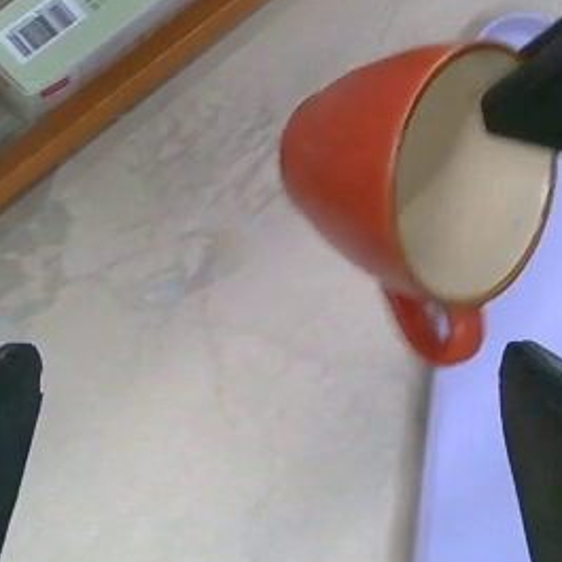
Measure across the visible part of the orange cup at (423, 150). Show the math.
True size: about 6.5 cm
Edges: (356, 69), (521, 269)
Size in the image = sqrt((521 - 356)^2 + (269 - 69)^2) = 259 px
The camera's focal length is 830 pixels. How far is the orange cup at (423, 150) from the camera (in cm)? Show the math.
Distance from the camera = focal length * true size / size in the image = 830 * 6.5 / 259 = 20.8 cm
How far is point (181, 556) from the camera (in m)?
0.347
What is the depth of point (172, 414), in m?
0.358
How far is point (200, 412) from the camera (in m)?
0.361
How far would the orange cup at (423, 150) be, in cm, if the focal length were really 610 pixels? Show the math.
Distance from the camera = focal length * true size / size in the image = 610 * 6.5 / 259 = 15.3 cm
